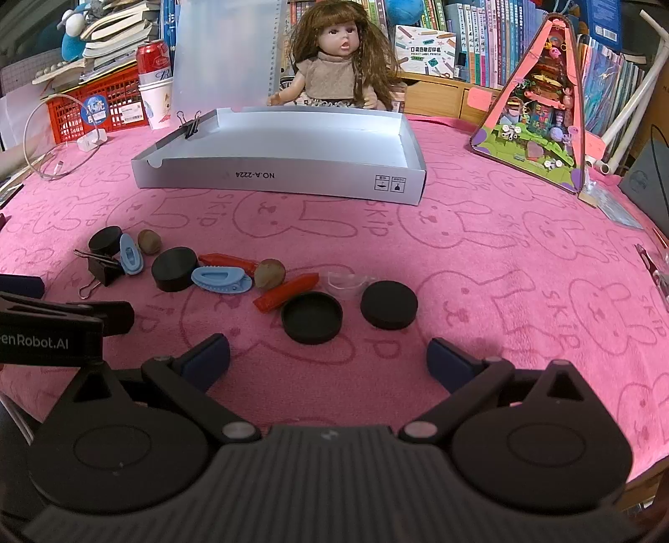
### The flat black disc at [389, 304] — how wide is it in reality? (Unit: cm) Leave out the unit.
3.3

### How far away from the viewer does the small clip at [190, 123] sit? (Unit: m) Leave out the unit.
0.377

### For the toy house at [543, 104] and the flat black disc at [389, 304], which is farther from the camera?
toy house

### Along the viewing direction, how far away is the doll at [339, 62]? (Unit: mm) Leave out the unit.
437

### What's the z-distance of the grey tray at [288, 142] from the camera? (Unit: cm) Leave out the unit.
39.1

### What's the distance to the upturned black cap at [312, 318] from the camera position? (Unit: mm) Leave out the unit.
173

